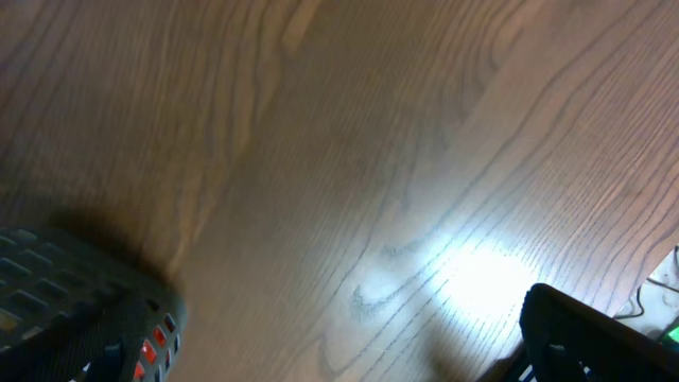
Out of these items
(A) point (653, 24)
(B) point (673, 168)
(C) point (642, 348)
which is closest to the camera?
(C) point (642, 348)

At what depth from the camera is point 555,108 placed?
336mm

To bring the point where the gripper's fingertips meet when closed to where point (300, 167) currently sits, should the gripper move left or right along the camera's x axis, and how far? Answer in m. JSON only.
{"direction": "left", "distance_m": 0.037}

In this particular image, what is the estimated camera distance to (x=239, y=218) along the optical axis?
1.220 feet

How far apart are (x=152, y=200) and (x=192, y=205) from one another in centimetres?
4.4

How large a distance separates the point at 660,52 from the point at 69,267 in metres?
0.609

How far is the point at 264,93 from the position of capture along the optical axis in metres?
0.342

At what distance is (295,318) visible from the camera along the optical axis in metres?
0.397

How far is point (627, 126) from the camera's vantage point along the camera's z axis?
1.110 ft

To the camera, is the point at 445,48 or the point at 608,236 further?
the point at 608,236

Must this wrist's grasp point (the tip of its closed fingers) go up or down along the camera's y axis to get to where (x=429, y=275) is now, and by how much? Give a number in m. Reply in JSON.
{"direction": "down", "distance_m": 0.060}

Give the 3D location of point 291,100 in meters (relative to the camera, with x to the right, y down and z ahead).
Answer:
(-0.045, -0.089, 0.343)

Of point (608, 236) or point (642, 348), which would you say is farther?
point (608, 236)

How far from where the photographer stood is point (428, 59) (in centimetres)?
33.0

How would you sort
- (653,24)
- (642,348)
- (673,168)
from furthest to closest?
(673,168), (653,24), (642,348)

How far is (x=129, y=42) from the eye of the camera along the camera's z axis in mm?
335

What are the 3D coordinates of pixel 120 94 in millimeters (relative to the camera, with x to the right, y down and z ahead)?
(-219, -96, 347)

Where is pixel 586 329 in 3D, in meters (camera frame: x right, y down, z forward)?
(0.047, 0.026, 0.063)

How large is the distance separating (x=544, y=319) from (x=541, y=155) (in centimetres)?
32.0

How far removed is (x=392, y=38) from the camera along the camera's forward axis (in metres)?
0.327

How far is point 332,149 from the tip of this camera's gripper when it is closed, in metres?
0.268

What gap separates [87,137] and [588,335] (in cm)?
43.3

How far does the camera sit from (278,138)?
35.1cm

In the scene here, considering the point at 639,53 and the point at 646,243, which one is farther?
the point at 646,243

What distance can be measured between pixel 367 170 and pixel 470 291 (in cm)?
18.0

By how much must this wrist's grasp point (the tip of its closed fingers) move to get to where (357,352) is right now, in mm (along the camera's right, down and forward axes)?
(24, 158, 310)

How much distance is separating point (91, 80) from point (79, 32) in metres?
0.045
